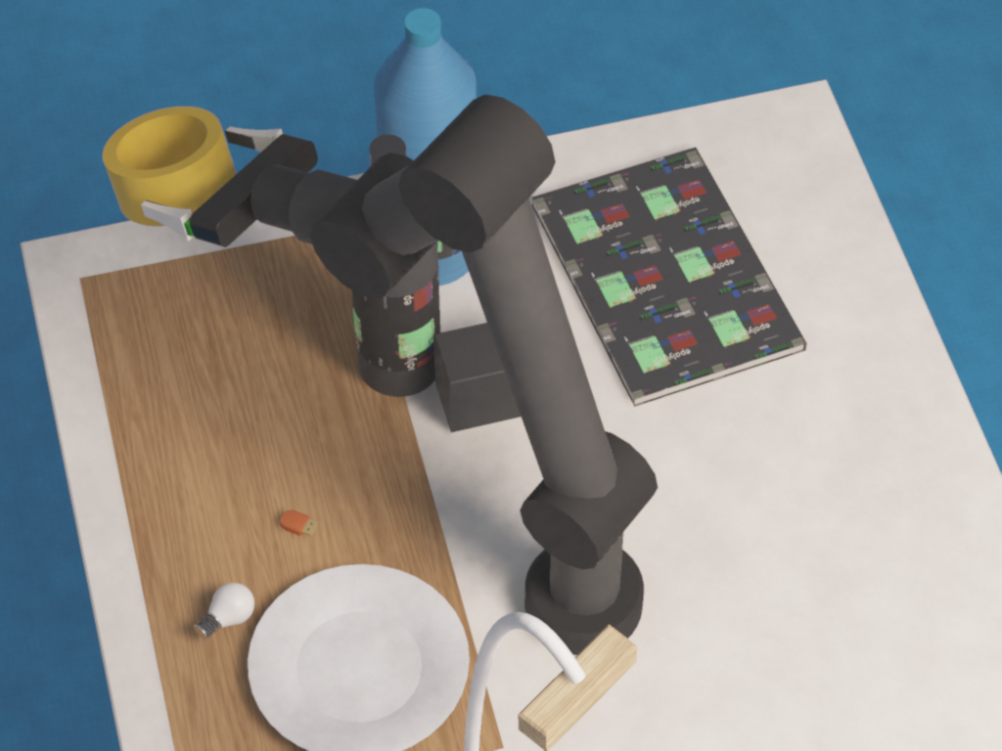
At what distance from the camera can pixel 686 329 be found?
7.724 feet

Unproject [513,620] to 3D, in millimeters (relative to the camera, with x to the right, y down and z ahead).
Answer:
(8, 160, 1697)

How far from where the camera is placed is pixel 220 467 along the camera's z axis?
228.3 centimetres

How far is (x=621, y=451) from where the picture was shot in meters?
2.045

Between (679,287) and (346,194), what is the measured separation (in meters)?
0.499

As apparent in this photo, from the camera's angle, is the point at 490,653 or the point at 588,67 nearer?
the point at 490,653

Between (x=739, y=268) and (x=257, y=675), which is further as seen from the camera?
(x=739, y=268)

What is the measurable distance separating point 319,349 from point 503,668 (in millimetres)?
367

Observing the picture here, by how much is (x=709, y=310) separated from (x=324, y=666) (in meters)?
0.496

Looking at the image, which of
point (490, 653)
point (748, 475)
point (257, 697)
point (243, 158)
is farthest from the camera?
point (243, 158)

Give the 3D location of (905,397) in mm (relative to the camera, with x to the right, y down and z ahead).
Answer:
(363, 20, 2326)

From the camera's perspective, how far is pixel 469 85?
2.219 metres

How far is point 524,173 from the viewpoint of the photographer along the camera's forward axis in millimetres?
1808

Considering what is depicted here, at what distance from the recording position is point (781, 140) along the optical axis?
249.8cm

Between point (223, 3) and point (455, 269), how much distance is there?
1.580 meters

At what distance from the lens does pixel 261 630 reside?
2.172 metres

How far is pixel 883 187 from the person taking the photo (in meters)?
3.653

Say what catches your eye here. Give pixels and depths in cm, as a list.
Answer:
- book (667,276): 238.9 cm
- bulb (226,609): 216.7 cm
